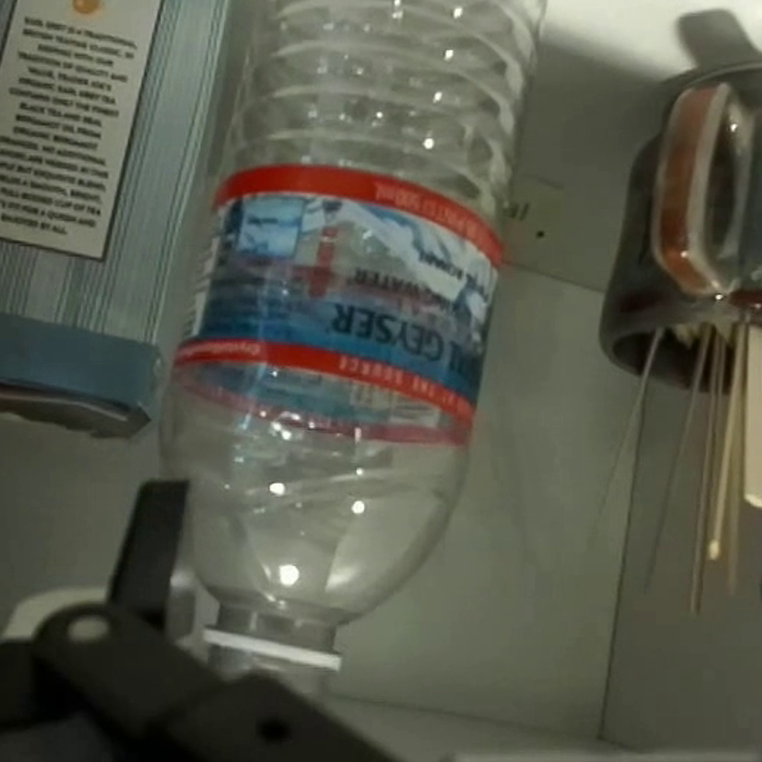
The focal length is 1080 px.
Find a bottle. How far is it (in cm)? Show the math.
Location: (327, 361)
Opposite edges: (214, 227), (496, 277)
Apparent span = √((496 - 214)² + (277 - 227)²) = 286 px
Actual span ≈ 5.6 cm
Distance from the camera = focal length · actual span / apparent span = 1080 · 5.6 / 286 = 21.1 cm
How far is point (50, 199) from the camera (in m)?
0.286
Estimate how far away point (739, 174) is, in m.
0.280
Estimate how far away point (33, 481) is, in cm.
42.6
